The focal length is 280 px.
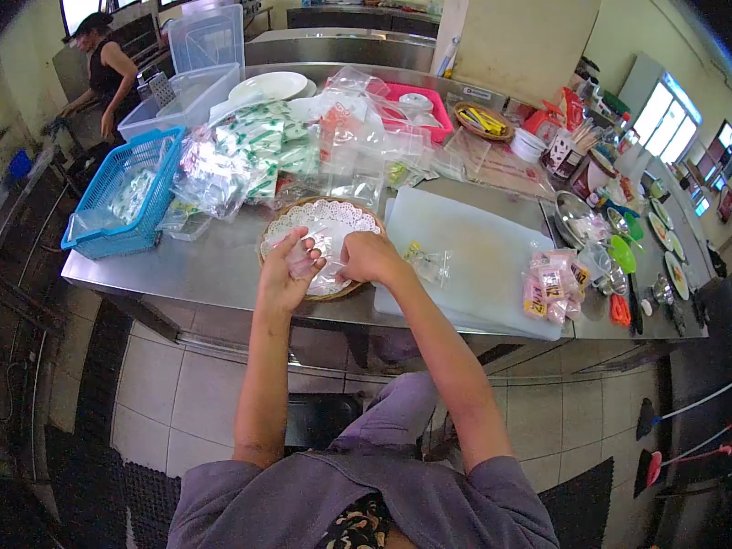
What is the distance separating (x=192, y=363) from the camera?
1.097 m

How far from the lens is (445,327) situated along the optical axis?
31.7 centimetres

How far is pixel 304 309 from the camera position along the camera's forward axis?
0.433m

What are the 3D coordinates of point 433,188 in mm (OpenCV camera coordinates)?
(149, -190, 589)

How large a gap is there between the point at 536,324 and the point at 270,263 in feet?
1.374

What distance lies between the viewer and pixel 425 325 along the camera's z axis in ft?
1.063

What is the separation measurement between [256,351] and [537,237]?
532 mm

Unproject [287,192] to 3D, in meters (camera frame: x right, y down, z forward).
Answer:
(-0.146, -0.156, 0.505)

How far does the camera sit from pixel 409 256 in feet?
1.451

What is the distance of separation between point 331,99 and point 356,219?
0.351 metres

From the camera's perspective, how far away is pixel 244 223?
1.747 ft

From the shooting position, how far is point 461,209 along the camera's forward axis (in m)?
0.493

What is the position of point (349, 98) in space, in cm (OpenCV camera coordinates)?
(-3.7, -43.3, 59.9)

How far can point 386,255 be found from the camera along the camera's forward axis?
1.150 feet

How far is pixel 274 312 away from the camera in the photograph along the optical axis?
0.330 metres

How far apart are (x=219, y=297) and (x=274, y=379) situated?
0.181 metres

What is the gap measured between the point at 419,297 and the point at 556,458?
1.498 meters
